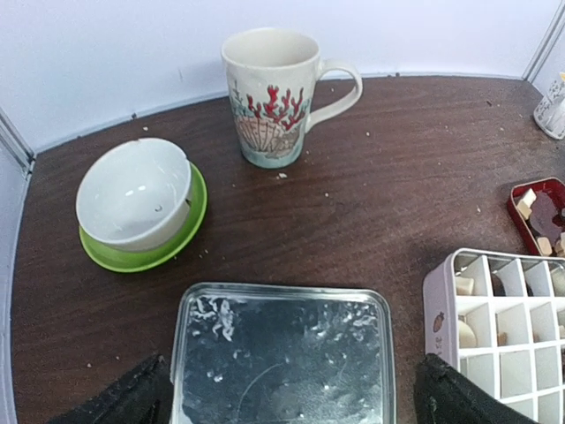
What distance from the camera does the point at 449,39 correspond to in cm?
45.6

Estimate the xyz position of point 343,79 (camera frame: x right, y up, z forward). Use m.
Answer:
(0.090, 0.237, 0.454)

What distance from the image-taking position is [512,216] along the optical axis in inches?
12.56

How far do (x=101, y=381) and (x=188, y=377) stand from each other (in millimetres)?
90

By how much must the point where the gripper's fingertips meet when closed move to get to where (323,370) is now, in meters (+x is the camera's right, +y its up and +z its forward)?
(0.027, -0.075, 0.138)

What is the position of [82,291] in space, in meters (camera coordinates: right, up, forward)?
(-0.217, -0.073, 0.253)

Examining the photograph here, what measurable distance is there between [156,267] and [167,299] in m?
0.037

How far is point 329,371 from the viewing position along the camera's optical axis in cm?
23.0

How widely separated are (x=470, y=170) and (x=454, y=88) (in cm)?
22.3

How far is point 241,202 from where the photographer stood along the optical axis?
0.317 meters

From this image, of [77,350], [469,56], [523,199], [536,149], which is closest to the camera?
[77,350]

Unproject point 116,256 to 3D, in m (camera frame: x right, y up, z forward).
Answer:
(-0.172, -0.036, 0.259)

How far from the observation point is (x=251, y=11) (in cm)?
34.2

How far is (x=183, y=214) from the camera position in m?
0.247

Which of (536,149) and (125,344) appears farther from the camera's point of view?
(536,149)

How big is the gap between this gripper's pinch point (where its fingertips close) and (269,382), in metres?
0.156

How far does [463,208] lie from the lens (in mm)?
326

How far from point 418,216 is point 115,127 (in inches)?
17.12

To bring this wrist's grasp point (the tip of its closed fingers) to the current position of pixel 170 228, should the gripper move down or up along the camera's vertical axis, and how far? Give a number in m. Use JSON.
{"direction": "up", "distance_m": 0.046}

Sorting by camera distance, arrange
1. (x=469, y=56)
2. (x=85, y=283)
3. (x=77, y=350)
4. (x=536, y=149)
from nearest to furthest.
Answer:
(x=77, y=350) < (x=85, y=283) < (x=536, y=149) < (x=469, y=56)

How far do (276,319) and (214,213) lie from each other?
0.129 metres

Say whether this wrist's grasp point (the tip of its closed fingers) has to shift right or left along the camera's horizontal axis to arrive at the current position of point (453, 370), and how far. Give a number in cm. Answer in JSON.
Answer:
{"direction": "right", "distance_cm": 5.0}

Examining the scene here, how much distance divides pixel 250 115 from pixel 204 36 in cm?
19.7

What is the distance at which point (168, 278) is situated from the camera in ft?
0.879

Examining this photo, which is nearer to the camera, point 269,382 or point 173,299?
point 269,382

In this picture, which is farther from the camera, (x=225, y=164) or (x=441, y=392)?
(x=225, y=164)

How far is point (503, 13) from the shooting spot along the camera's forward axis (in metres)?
0.411
